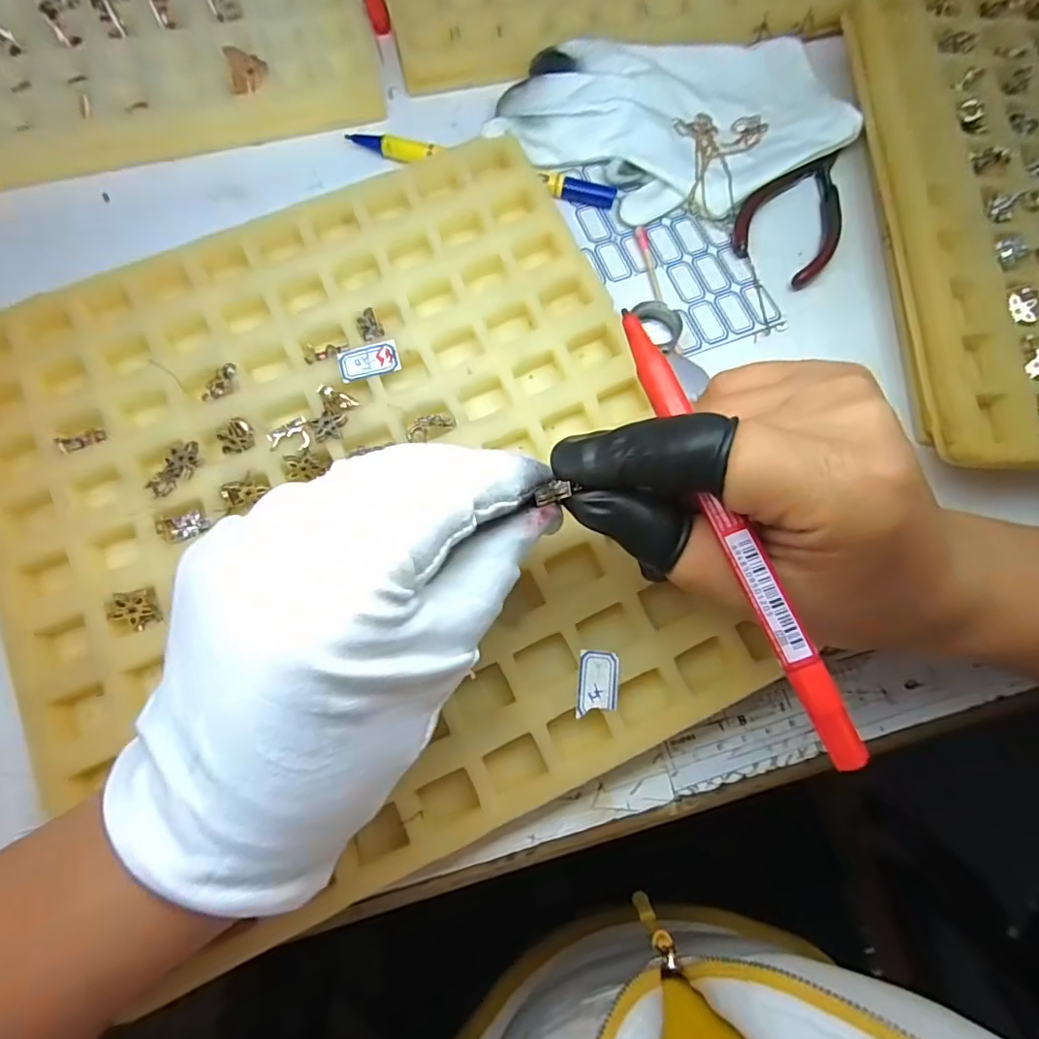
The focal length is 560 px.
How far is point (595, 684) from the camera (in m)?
0.20
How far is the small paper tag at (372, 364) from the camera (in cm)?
23.2
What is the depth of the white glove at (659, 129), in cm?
28.3
